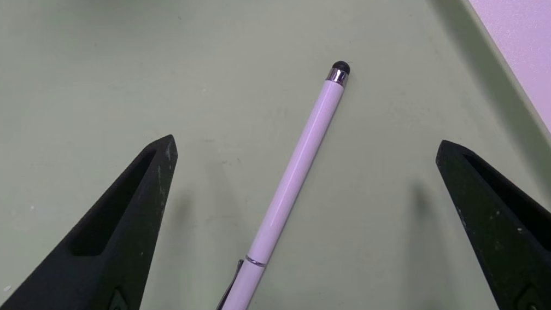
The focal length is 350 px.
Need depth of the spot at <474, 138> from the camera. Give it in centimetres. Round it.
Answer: Depth: 15 centimetres.
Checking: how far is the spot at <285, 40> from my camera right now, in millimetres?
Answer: The depth is 161 millimetres.
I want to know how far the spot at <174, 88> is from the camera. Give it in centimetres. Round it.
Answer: Close to 17 centimetres.
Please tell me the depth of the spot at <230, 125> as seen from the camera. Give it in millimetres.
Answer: Maybe 160 millimetres.
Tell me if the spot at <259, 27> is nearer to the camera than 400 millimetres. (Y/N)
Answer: Y
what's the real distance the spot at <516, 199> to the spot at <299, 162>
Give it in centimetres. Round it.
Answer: Straight line: 8 centimetres.
